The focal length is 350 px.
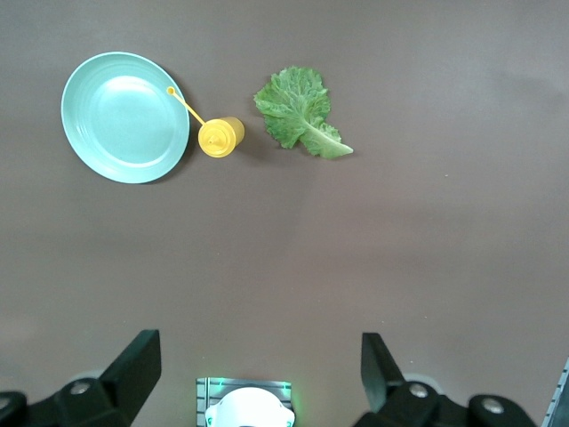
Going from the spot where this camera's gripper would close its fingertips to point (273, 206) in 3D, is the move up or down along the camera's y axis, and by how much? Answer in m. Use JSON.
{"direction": "up", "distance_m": 0.074}

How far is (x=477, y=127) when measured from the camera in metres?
0.573

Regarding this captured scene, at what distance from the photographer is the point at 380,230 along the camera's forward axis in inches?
24.52

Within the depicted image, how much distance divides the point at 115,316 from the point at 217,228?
0.904 feet

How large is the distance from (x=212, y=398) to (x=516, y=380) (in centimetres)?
64.4

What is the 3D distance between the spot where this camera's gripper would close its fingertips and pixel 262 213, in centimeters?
45.1

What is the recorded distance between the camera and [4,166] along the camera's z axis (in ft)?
1.896

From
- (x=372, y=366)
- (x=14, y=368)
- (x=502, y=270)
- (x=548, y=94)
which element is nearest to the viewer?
(x=372, y=366)

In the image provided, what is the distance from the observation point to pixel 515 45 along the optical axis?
539mm

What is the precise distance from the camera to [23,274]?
635 millimetres

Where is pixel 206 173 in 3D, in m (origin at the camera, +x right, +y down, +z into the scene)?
(-0.137, -0.070, 0.588)

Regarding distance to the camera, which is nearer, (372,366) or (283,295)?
(372,366)

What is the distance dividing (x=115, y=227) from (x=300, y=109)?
0.384 m

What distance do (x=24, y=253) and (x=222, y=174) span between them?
39.7 cm

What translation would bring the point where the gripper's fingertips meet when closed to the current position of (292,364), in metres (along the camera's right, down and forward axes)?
(0.021, 0.245, 0.537)

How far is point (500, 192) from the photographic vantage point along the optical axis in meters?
0.606

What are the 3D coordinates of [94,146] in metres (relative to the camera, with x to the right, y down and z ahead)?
(-0.314, -0.113, 0.559)

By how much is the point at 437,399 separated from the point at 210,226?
546mm

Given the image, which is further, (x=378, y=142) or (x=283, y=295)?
(x=283, y=295)

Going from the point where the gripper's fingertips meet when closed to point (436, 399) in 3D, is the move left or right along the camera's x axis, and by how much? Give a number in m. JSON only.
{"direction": "right", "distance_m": 0.055}

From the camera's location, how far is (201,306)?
66.0 centimetres

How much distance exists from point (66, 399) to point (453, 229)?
64.2cm

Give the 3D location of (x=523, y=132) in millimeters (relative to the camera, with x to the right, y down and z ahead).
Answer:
(400, -140, 577)

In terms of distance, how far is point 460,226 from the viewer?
0.623m

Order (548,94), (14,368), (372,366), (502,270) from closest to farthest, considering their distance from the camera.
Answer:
1. (372,366)
2. (548,94)
3. (502,270)
4. (14,368)

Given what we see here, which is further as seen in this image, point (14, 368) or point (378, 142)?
point (14, 368)

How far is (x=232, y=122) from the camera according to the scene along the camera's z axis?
0.498 meters
